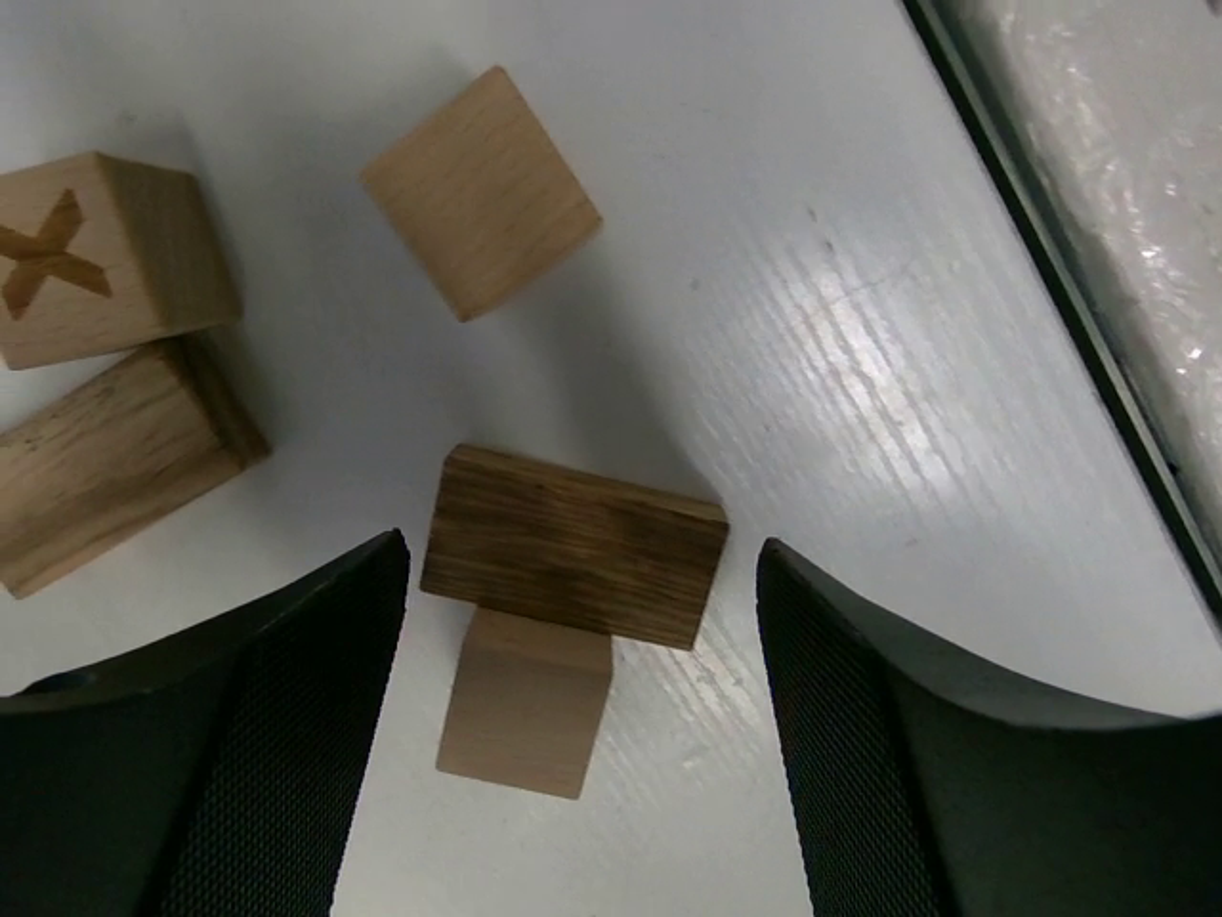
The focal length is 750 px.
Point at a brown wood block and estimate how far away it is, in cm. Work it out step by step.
Location: (478, 190)
Endpoints: (428, 119), (538, 274)
Size in the image = sqrt((538 - 428)**2 + (274 - 119)**2) = 190 px
Actual size ~ 3.0 cm
Depth = focal length * actual size / size in the image = 750 * 3.0 / 190 = 11.8 cm
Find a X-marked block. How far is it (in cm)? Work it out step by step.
Location: (111, 266)
Endpoints: (77, 158), (125, 349)
Size in the image = sqrt((125 - 77)**2 + (349 - 158)**2) = 197 px
Actual size ~ 3.1 cm
Depth = focal length * actual size / size in the image = 750 * 3.1 / 197 = 11.8 cm
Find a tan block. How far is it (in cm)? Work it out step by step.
Location: (531, 682)
Endpoints: (509, 786), (545, 623)
Size in the image = sqrt((545 - 509)**2 + (786 - 623)**2) = 167 px
Actual size ~ 3.3 cm
Depth = focal length * actual size / size in the image = 750 * 3.3 / 167 = 14.8 cm
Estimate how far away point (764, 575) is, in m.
0.146
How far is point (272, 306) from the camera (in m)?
0.154
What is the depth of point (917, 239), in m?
0.152
